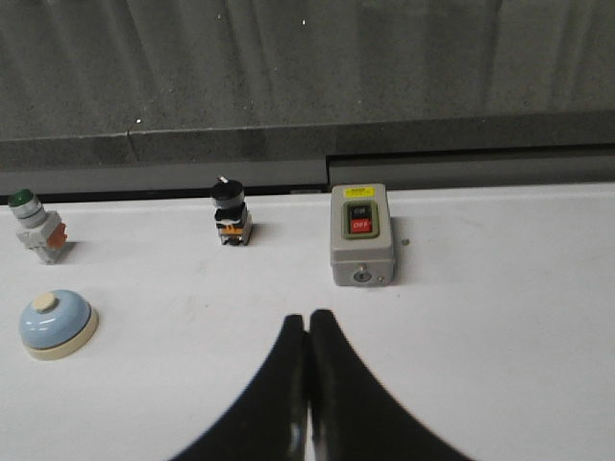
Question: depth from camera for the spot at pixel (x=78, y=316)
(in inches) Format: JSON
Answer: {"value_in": 16.8}

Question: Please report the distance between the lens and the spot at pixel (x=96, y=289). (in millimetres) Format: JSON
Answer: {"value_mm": 487}

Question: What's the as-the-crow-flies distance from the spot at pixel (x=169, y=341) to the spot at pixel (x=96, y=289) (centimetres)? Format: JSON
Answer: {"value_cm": 11.7}

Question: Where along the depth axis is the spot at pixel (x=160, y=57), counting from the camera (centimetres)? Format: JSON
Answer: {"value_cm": 73.4}

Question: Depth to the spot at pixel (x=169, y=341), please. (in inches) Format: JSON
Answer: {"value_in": 16.8}

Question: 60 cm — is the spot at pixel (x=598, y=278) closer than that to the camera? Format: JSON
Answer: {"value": true}

